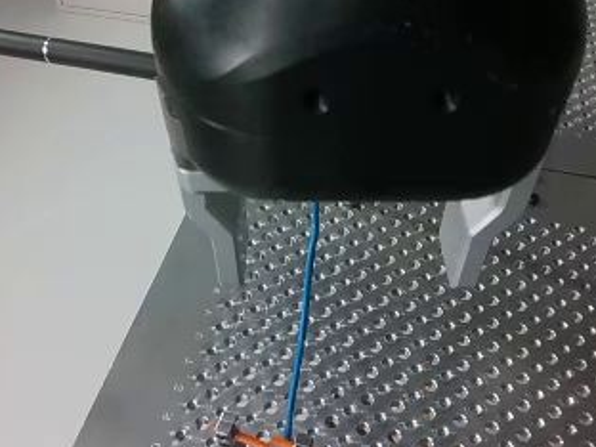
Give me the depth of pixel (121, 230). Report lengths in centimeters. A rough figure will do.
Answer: 149 centimeters
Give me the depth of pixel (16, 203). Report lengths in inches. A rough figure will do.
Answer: 60 inches
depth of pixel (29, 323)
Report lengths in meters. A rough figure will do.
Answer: 1.31 meters
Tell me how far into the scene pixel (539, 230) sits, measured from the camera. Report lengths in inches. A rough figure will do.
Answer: 19 inches
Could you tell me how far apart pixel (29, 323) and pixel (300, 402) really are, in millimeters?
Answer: 1116 millimeters
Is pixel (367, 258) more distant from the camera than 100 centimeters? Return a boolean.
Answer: false
